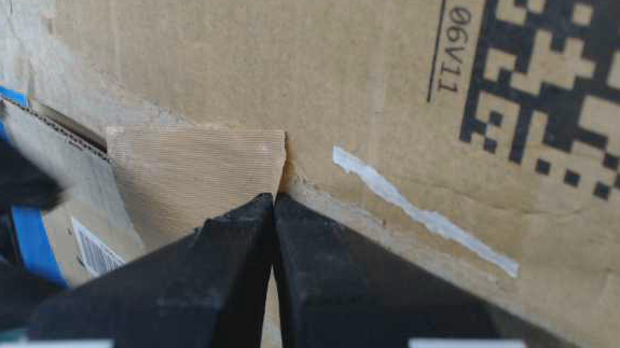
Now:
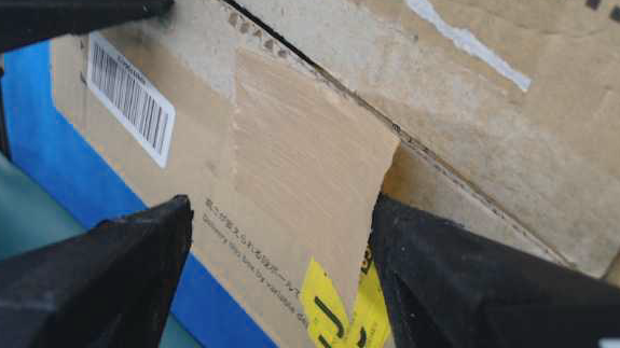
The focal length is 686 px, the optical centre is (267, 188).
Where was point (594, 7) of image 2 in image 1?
[574, 183]
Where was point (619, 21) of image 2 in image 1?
[605, 198]
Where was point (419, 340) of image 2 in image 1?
on the gripper
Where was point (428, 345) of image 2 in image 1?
on the gripper
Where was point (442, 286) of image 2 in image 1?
on the gripper
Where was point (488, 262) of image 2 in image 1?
on the gripper
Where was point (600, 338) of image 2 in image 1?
on the gripper
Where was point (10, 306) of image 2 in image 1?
on the gripper
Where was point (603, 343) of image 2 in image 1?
on the gripper
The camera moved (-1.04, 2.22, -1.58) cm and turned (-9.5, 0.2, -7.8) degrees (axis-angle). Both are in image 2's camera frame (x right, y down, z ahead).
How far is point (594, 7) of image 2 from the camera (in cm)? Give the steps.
Match in image 1: (574, 183)
Lens distortion: small
Corrected for the turn = (574, 183) rotated by (9.5, -0.2, 7.8) degrees = (580, 111)
Parallax in y = 111 − 7 = 104 px
Pixels from centre = 111 − 188 = -77 px
Depth = (focal length × move down − pixels from centre × move ahead) ÷ parallax = (686 × 2.22 − (-77) × (-1.58)) ÷ 104 = (1522.92 − 121.66) ÷ 104 = 1401.26 ÷ 104 = 13.5 cm
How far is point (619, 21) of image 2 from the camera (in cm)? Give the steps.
Match in image 1: (605, 198)
Lens distortion: small
Corrected for the turn = (605, 198) rotated by (9.5, -0.2, 7.8) degrees = (607, 130)
Parallax in y = 130 − 21 = 109 px
Pixels from centre = 130 − 188 = -58 px
Depth = (focal length × move down − pixels from centre × move ahead) ÷ parallax = (686 × 2.22 − (-58) × (-1.58)) ÷ 109 = (1522.92 − 91.64) ÷ 109 = 1431.28 ÷ 109 = 13.1 cm
